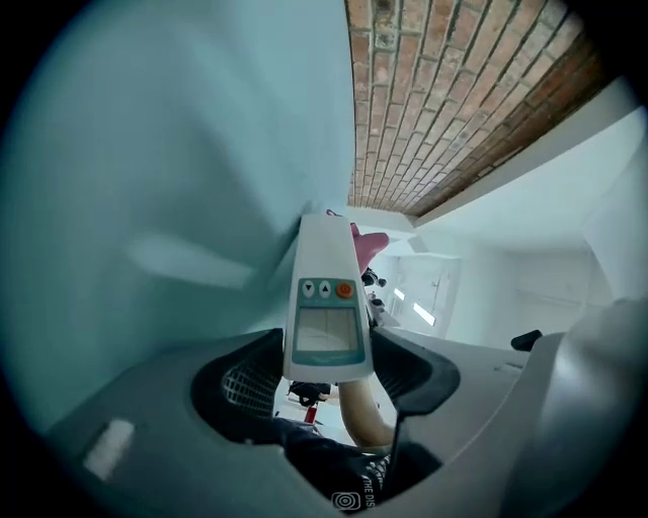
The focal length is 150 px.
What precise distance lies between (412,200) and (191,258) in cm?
134.7

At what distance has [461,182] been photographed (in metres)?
0.67

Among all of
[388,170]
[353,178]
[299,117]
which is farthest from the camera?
[353,178]

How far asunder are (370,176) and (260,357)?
3.400ft

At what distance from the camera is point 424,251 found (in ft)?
4.86

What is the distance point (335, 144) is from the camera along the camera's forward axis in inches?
11.70

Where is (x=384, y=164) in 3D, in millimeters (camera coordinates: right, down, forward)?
(302, -486, 735)

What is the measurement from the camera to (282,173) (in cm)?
13.0

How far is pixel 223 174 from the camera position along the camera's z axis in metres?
0.07

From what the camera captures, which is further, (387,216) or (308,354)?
(387,216)

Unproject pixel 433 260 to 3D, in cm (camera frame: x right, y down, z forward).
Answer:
(255.5, 16.4, 328.4)

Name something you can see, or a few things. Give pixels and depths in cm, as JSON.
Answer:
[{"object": "remote", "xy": [325, 303], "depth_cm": 9.6}]

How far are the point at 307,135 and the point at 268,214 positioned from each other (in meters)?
0.12

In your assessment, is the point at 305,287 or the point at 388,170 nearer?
the point at 305,287

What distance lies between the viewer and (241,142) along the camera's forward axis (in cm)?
7.4

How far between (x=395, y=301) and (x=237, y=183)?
18.998ft

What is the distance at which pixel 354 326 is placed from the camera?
88mm

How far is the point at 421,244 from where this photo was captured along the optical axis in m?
1.48
